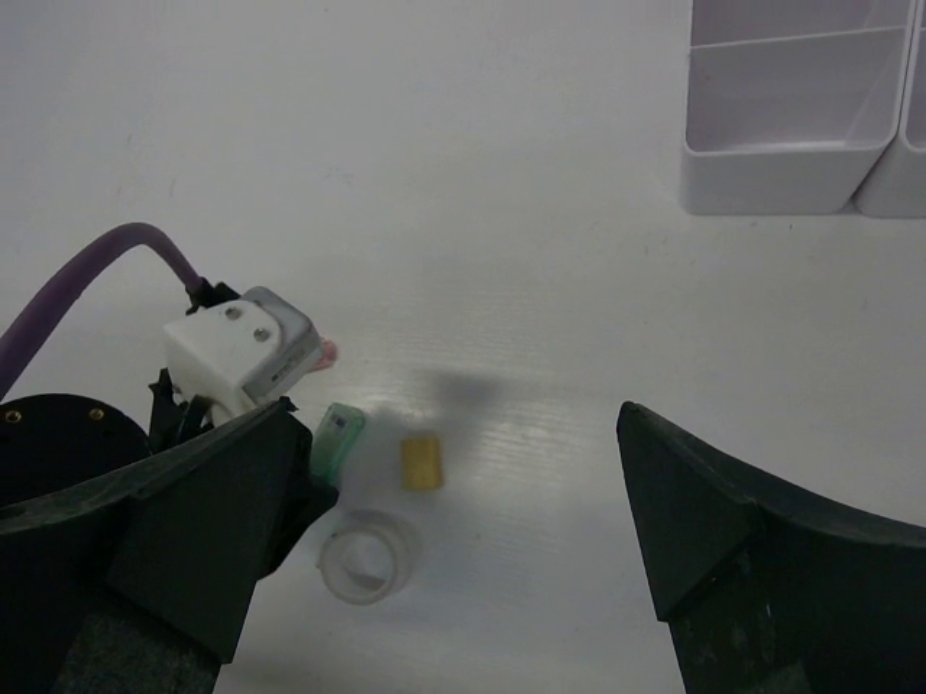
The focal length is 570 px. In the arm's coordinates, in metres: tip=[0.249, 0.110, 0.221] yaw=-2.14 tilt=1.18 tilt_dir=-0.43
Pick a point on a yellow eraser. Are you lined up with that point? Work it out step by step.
Yellow eraser: at (423, 473)
Spot straight below the gripper: (582, 469)
Offset right in the picture ≈ -0.097 m
Offset up in the picture ≈ -0.003 m
Picture right, in the arm's axes = (cos(yaw), sin(yaw)) = (cos(-2.14), sin(-2.14)) = (-0.539, -0.842)
Picture up, in the arm's axes = (-sin(yaw), cos(yaw)) = (0.842, -0.539)
Move = offset right × picture right + offset up × picture up = -0.097 × (-0.539, -0.842) + (-0.003) × (0.842, -0.539) = (0.050, 0.083) m
Goal = tip + move = (0.249, 0.110) + (0.050, 0.083) = (0.299, 0.193) m
Length of the move = √(0.050² + 0.083²) = 0.097 m
Lined up (within 0.02 m)? 0.097 ≥ 0.02, so no
